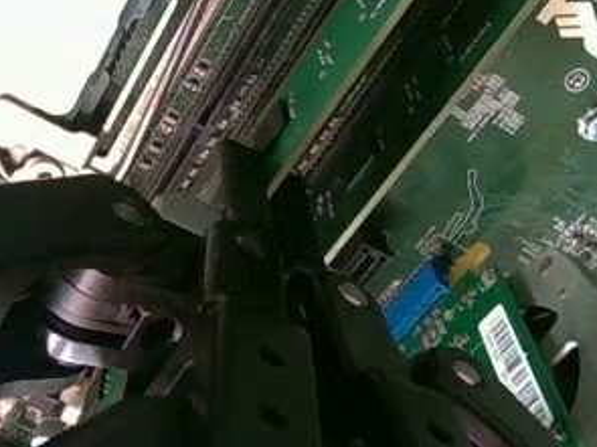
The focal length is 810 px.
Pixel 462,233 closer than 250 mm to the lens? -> yep
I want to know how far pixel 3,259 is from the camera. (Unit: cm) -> 9 cm
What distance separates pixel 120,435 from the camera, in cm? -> 8 cm
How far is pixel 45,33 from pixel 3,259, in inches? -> 3 in
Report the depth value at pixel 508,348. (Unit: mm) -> 161 mm
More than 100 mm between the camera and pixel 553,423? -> yep
